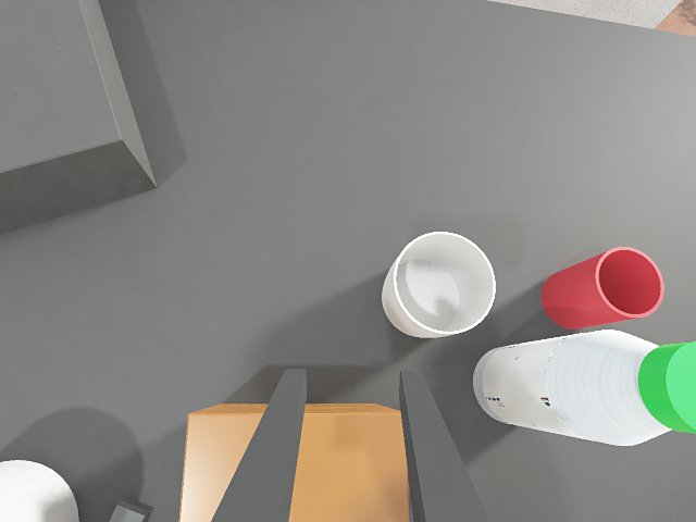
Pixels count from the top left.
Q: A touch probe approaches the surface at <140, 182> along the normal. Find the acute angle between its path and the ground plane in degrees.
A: approximately 0°
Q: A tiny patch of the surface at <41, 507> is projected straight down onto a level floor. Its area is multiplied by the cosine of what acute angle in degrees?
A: approximately 90°
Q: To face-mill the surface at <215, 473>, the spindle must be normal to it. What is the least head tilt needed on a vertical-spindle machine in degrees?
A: approximately 0°
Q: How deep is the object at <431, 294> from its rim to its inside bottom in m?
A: approximately 0.049 metres
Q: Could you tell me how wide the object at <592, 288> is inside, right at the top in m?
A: approximately 0.037 metres
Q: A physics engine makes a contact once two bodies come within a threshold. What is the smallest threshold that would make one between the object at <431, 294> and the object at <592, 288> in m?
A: approximately 0.056 metres
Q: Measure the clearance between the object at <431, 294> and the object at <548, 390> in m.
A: approximately 0.026 metres
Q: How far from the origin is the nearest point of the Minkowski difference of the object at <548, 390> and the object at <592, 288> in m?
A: approximately 0.030 metres
